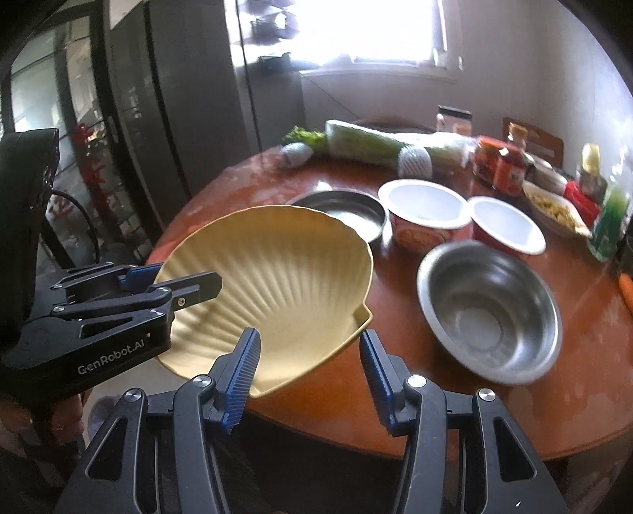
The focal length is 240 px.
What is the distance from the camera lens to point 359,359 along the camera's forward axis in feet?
0.597

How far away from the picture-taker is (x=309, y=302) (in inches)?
6.60

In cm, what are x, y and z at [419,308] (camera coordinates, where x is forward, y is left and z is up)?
(20.9, -10.0, -3.6)

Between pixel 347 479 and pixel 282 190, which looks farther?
pixel 282 190

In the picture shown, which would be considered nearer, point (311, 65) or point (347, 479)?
point (347, 479)

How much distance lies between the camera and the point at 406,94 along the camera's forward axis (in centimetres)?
103.6

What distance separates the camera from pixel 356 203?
1.097ft

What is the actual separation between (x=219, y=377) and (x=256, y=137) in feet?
3.457

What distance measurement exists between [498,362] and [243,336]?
8.02 inches

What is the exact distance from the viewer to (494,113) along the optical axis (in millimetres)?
875

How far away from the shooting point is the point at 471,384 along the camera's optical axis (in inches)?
5.86

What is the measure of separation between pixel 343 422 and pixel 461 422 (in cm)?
10.7

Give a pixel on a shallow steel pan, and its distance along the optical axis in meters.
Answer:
(345, 210), 0.335 meters

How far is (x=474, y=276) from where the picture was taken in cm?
20.3

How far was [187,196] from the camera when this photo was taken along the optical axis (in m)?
1.213

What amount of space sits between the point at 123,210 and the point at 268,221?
5.812 feet

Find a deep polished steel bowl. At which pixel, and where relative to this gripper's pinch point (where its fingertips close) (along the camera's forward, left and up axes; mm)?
(491, 313), offset (60, -174, -6)

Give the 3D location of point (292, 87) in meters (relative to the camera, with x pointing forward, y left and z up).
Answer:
(1.066, 0.106, 1.007)

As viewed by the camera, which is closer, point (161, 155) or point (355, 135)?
point (355, 135)
